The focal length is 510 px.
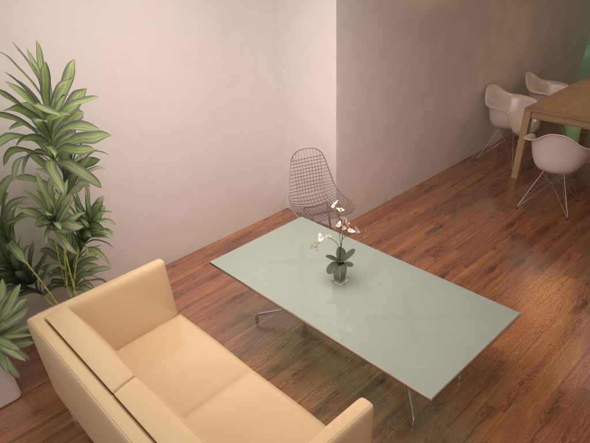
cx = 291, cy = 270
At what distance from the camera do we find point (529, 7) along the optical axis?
616cm

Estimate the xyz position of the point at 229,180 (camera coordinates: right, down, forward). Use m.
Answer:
(-0.59, -0.87, 4.86)

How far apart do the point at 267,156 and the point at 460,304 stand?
2699 millimetres

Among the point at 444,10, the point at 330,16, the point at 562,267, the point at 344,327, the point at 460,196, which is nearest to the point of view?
the point at 344,327

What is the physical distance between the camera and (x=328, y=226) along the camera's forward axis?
5.17 m

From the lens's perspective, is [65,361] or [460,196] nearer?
[65,361]

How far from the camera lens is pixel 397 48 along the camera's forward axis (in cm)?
474

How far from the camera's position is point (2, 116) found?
2914 mm

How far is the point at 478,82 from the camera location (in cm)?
599

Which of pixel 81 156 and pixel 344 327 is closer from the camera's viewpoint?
pixel 344 327

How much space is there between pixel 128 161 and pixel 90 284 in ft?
3.35

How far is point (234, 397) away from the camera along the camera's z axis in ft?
9.11

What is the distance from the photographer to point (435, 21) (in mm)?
4986

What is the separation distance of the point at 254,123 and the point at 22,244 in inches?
90.4

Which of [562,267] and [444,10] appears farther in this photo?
[444,10]

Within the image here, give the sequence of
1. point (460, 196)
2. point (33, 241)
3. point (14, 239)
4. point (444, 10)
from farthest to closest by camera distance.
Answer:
point (460, 196), point (444, 10), point (33, 241), point (14, 239)

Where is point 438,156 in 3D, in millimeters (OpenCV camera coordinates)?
(1742, -1348, 6004)

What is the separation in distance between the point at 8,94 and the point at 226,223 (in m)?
2.46

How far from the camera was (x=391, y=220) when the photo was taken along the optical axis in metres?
5.23

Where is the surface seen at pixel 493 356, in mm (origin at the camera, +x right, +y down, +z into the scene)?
(1401, 594, 3525)

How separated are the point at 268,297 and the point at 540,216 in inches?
131

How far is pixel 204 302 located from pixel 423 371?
82.8 inches

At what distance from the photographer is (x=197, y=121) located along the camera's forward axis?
14.3 ft
